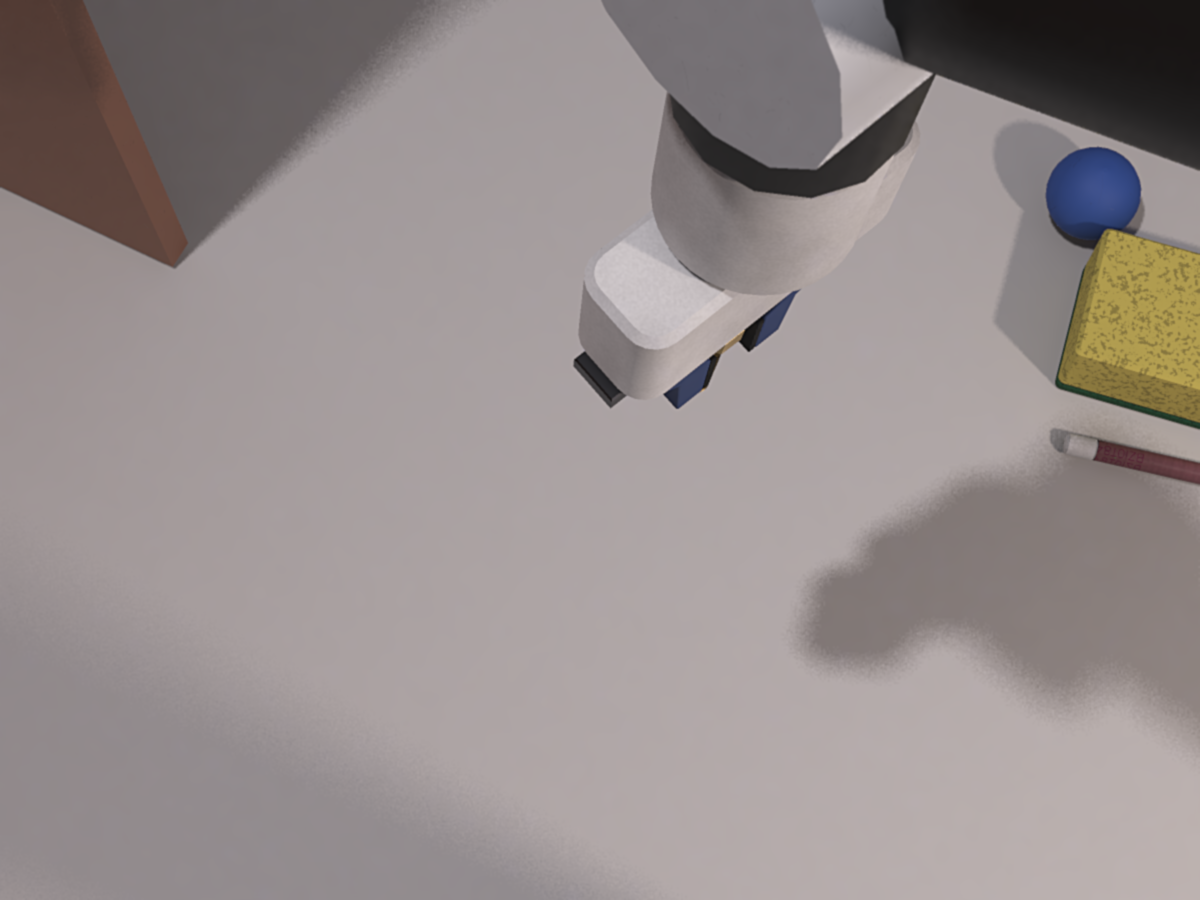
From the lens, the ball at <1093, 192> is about 33 inches away.
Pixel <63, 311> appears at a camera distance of 33 inches.
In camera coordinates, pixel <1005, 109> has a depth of 35 inches.
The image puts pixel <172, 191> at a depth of 34 inches.
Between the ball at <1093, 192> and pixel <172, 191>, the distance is 17 inches.
